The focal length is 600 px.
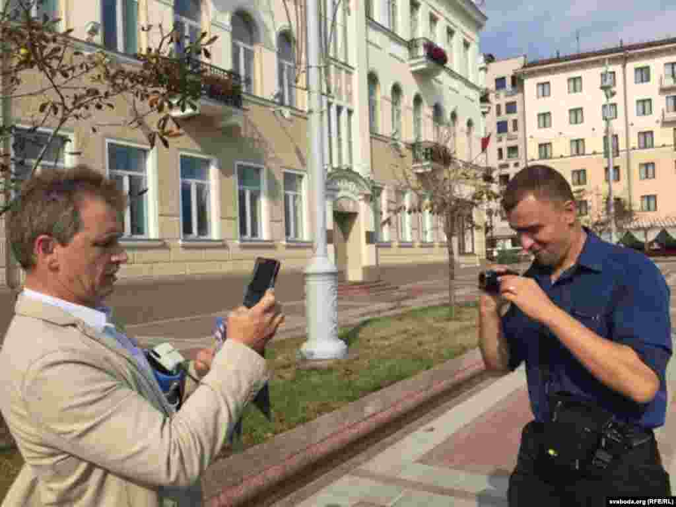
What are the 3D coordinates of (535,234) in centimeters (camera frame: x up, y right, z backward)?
(7, 72, -219)

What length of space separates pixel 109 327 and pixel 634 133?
61.1 metres

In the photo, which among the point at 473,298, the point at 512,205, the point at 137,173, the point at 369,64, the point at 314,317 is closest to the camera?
the point at 512,205

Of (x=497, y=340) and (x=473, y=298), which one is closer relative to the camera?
(x=497, y=340)

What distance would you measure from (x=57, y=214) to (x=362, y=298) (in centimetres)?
1644

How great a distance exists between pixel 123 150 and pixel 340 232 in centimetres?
984

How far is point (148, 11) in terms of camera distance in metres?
12.9

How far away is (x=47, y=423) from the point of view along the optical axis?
54.5 inches

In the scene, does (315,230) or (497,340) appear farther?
(315,230)

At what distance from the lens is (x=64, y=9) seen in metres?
11.2

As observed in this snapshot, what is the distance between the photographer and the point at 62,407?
1363 millimetres

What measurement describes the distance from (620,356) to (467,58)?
31.6 metres

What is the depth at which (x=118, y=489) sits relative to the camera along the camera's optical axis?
4.88ft

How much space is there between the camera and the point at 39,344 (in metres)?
1.42

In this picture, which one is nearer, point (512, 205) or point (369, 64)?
point (512, 205)

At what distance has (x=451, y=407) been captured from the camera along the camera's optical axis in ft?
20.9

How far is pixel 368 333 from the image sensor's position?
1070 cm

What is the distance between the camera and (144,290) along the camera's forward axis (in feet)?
40.9

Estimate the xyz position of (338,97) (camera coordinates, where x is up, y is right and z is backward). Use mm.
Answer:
(5280, 11, -20172)

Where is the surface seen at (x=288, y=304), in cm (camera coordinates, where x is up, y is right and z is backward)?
(-137, -134, -1623)

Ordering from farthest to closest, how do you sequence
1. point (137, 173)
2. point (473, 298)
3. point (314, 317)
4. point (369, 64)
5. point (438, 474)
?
point (369, 64) → point (473, 298) → point (137, 173) → point (314, 317) → point (438, 474)

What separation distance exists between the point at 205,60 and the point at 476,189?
23.7 feet

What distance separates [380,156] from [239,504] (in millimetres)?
19793
